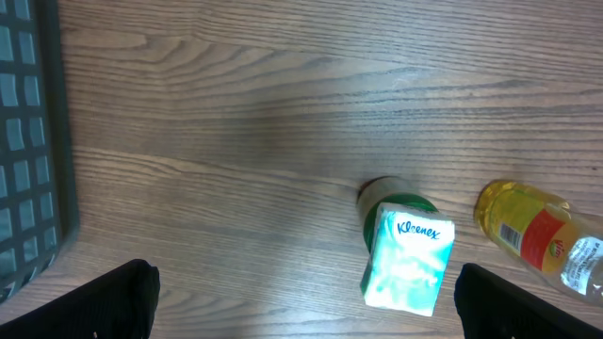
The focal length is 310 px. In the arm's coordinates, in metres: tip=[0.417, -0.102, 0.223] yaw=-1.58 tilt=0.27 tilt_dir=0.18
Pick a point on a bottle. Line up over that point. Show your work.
Bottle: pixel (529, 220)
Going straight down, the gripper lands at: (313, 160)
Error right in the picture ≈ 0.175 m
Error up in the picture ≈ -0.034 m
Picture right, in the arm's axes = (cos(yaw), sin(yaw)) = (cos(-1.58), sin(-1.58)) = (-0.009, -1.000)
Picture up, in the arm's axes = (-sin(yaw), cos(yaw)) = (1.000, -0.009)
Move = error right × picture right + error up × picture up = 0.175 × (-0.009, -1.000) + (-0.034) × (1.000, -0.009) = (-0.036, -0.175) m
New position = tip + move = (0.417, -0.102) + (-0.036, -0.175) = (0.381, -0.277) m
Length of the move = √((-0.036)² + (-0.175)²) = 0.179 m
Lined up before the move (within 0.02 m)? 0.179 ≥ 0.02, so no
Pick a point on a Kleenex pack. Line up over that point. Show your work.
Kleenex pack: pixel (413, 240)
Going straight down, the gripper lands at: (313, 160)
Error right in the picture ≈ 0.072 m
Error up in the picture ≈ -0.037 m
Picture right, in the arm's axes = (cos(yaw), sin(yaw)) = (cos(-1.58), sin(-1.58)) = (-0.009, -1.000)
Picture up, in the arm's axes = (-sin(yaw), cos(yaw)) = (1.000, -0.009)
Move = error right × picture right + error up × picture up = 0.072 × (-0.009, -1.000) + (-0.037) × (1.000, -0.009) = (-0.038, -0.072) m
New position = tip + move = (0.417, -0.102) + (-0.038, -0.072) = (0.379, -0.174) m
Length of the move = √((-0.038)² + (-0.072)²) = 0.081 m
Lined up before the move (within 0.02 m)? 0.081 ≥ 0.02, so no
